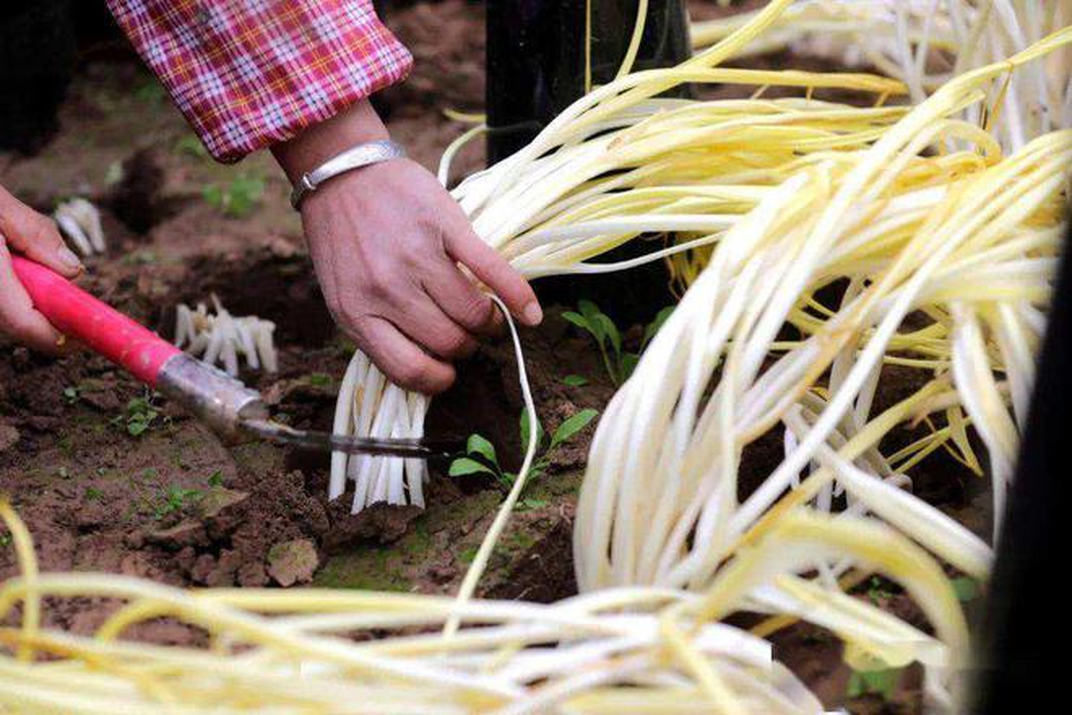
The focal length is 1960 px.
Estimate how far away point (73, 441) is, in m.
1.15
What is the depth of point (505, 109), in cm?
125.5
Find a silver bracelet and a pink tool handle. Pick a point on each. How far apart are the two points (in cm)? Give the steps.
Silver bracelet: at (345, 166), depth ≈ 108.7 cm
Pink tool handle: at (95, 322), depth ≈ 106.0 cm
Offset in the image plane ≈ 15.9 cm
Depth offset = 108.7 - 106.0 = 2.7 cm
Distance = sqrt(offset in the image plane^2 + depth offset^2) = sqrt(15.9^2 + 2.7^2) = 16.1 cm
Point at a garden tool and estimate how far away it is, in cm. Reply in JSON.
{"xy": [190, 372], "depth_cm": 102.9}
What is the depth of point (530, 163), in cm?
113.4
